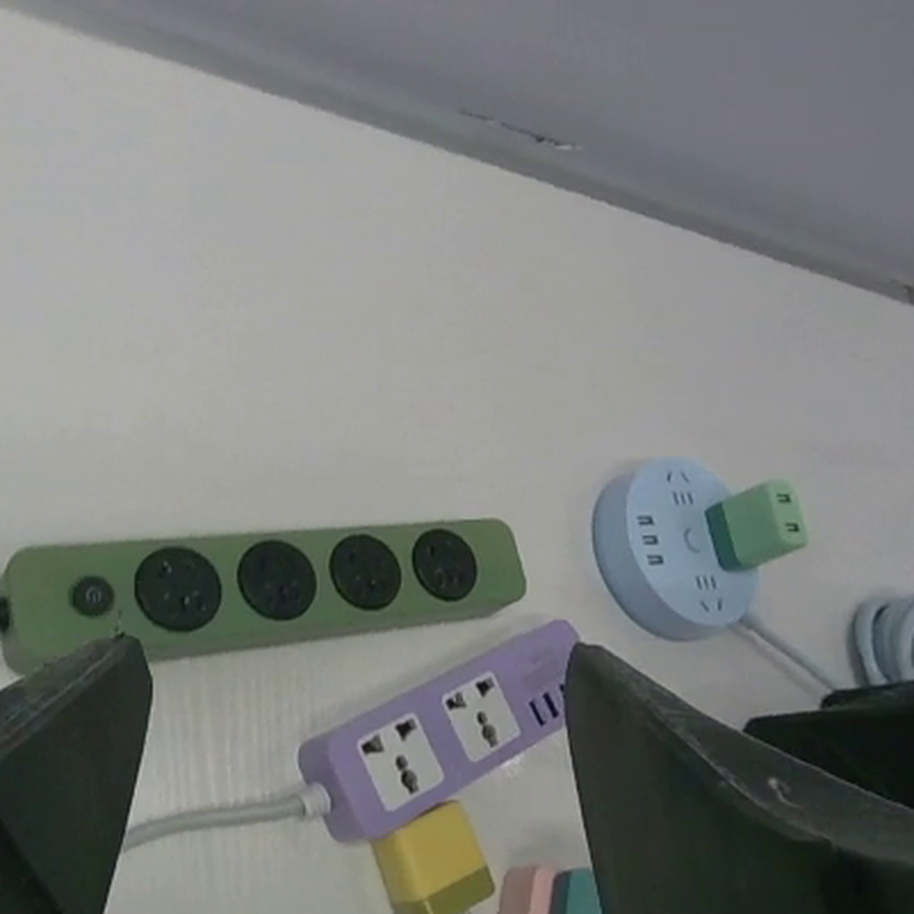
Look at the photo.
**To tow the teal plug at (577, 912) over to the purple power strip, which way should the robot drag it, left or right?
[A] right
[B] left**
B

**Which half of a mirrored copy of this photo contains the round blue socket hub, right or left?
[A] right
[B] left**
B

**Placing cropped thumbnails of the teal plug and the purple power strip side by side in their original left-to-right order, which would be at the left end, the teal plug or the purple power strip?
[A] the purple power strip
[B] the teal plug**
A

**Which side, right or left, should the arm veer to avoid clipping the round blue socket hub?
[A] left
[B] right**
A

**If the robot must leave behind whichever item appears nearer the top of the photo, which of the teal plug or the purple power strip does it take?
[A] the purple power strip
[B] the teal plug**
B

